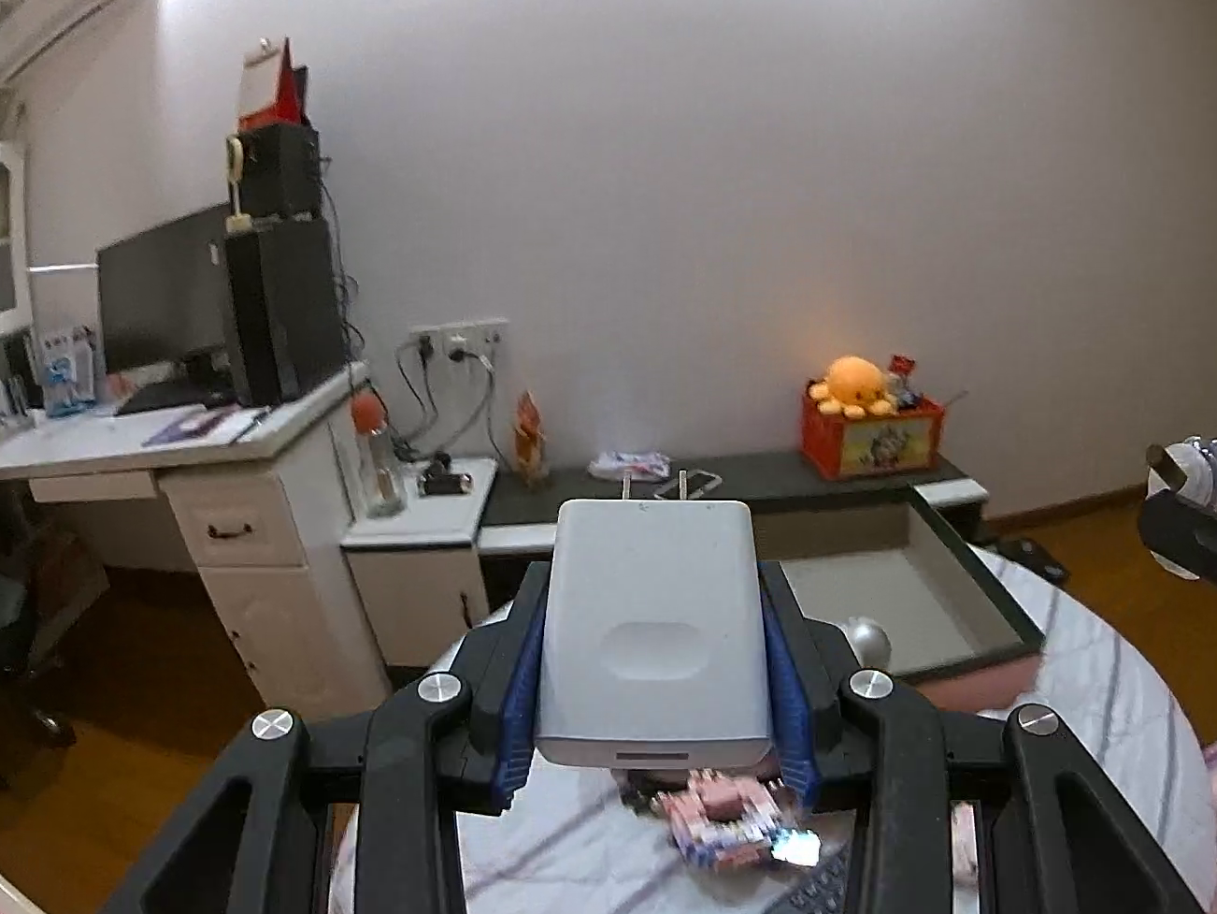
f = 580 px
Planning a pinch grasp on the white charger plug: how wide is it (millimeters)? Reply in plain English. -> 38 mm
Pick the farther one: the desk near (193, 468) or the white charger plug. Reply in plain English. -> The desk is deeper.
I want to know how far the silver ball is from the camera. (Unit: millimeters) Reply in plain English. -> That's 328 mm.
